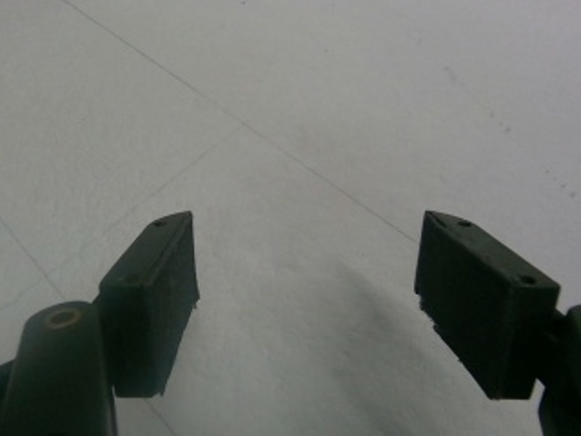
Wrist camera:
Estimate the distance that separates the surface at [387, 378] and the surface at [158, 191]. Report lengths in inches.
4.0 inches.
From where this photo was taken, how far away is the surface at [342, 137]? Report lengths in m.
0.163 metres.
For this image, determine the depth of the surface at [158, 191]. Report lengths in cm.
14.6 centimetres.
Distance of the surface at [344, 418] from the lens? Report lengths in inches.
4.3 inches.
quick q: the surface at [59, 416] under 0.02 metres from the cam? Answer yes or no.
No.
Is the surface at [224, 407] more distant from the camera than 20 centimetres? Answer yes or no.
No.
